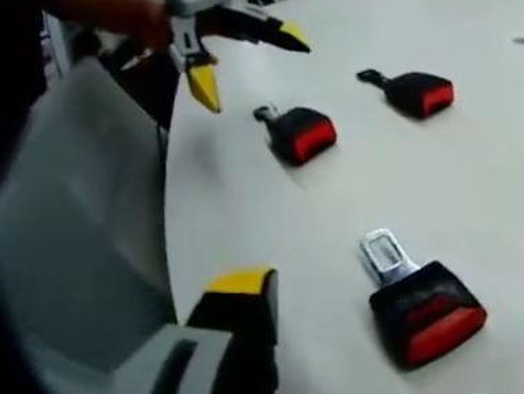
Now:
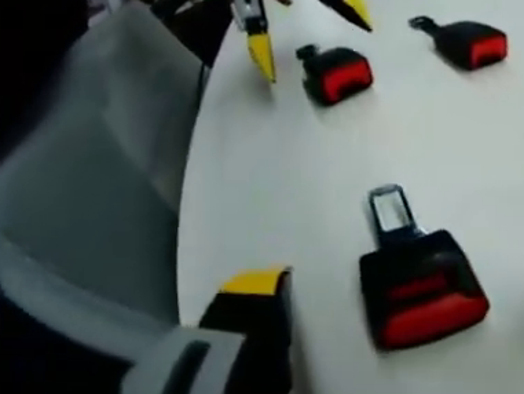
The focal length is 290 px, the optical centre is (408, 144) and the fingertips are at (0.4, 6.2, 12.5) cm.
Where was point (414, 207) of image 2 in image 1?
[400, 247]
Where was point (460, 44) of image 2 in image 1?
[410, 95]
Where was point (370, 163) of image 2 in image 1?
[350, 214]
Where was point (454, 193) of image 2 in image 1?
[427, 230]
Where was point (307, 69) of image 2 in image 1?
[271, 132]
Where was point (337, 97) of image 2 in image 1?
[306, 156]
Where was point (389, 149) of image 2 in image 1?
[365, 199]
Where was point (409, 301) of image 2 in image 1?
[421, 322]
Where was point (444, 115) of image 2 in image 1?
[407, 162]
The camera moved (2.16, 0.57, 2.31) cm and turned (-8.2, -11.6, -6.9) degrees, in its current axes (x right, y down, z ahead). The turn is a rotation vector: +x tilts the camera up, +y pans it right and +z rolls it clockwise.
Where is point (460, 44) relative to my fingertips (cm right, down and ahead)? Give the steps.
In image 1: (410, 95)
Lens distortion: too large to triangulate
Depth by eye ~ 25.4 cm
Right of the camera ~ 4.8 cm
Down from the camera ~ -9.2 cm
Offset = (right, down, depth) - fingertips = (4.8, -9.2, 25.4) - (0.4, 6.2, 12.5) = (4.4, -15.4, 12.9) cm
Between the fingers? no
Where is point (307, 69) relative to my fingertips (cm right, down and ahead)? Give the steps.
In image 1: (271, 132)
Lens distortion: too large to triangulate
Depth by eye ~ 25.6 cm
Right of the camera ~ -9.5 cm
Down from the camera ~ -7.1 cm
Offset = (right, down, depth) - fingertips = (-9.5, -7.1, 25.6) - (0.4, 6.2, 12.5) = (-9.9, -13.3, 13.1) cm
Between the fingers? no
